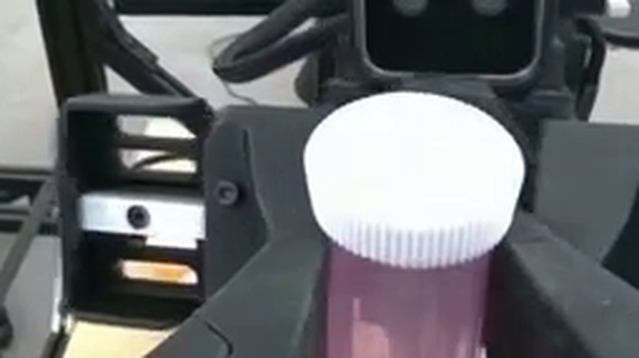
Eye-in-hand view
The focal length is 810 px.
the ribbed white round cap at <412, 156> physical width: 1.0 in
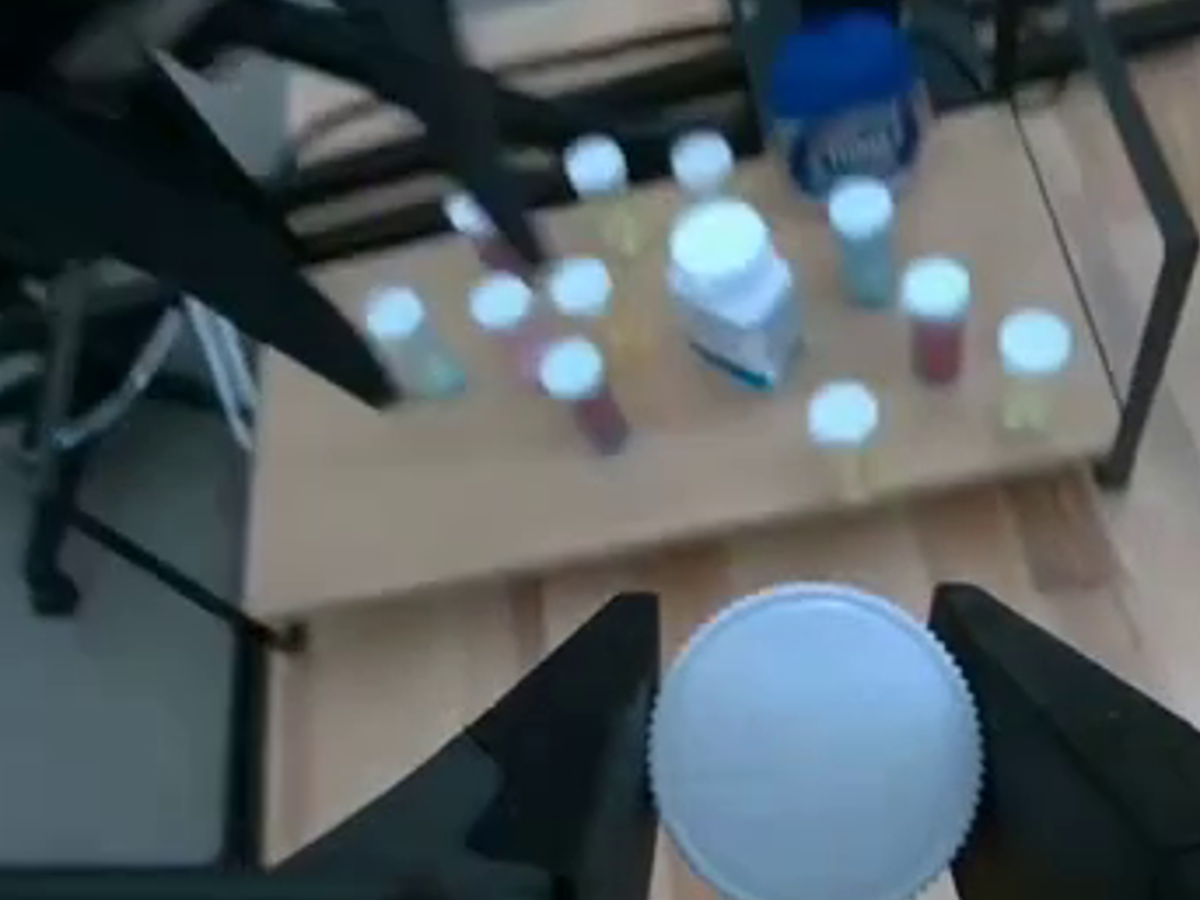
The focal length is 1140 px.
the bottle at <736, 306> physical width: 2.0 in
